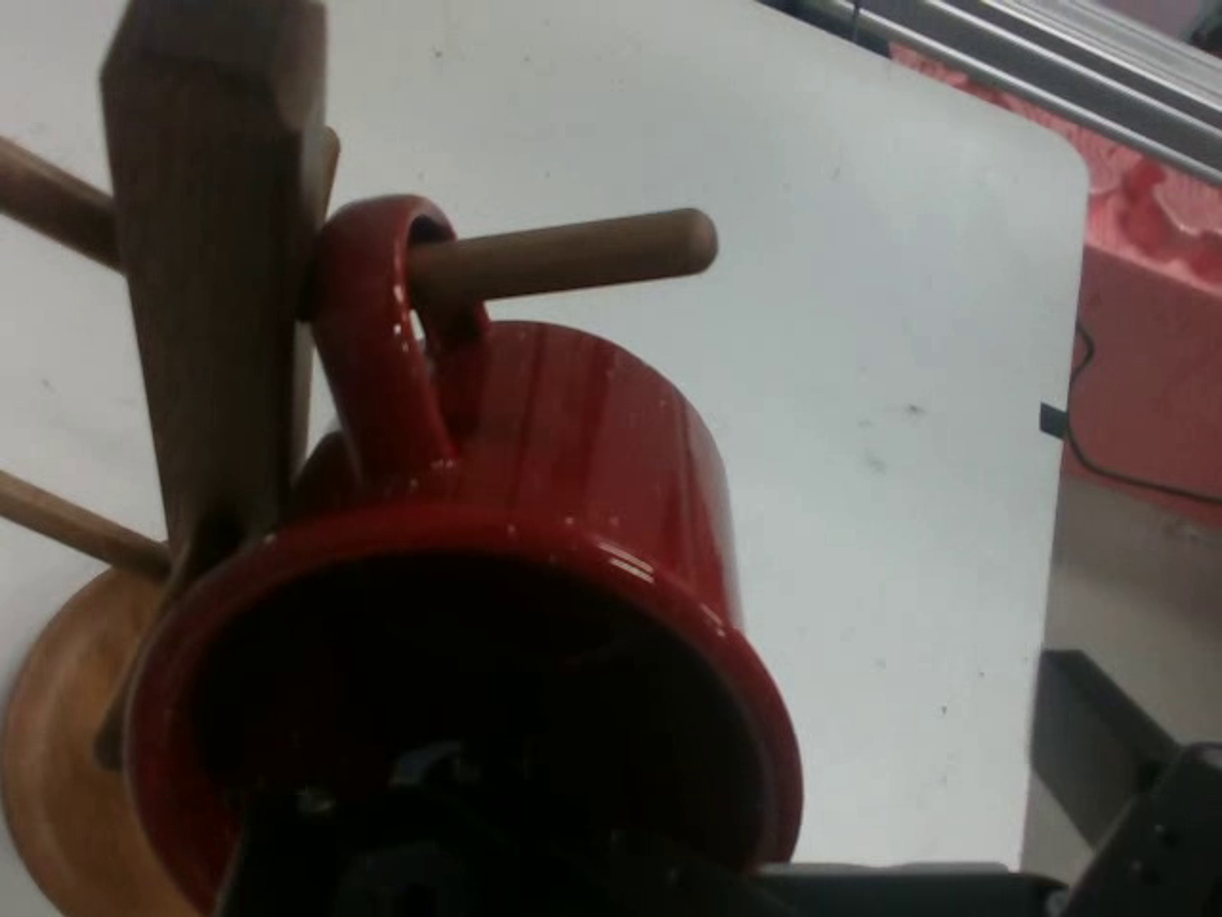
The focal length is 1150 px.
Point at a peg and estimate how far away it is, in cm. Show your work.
Location: (573, 253)
Opposite edges: (409, 282), (717, 238)
Apparent size = sqrt((717 - 409)^2 + (282 - 238)^2) = 311 px
Real size ≈ 4.4 cm
Distance from the camera = focal length * real size / apparent size = 1150 * 4.4 / 311 = 16.3 cm
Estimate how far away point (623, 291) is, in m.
0.542
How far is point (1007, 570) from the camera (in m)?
0.522
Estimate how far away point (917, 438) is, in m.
0.545
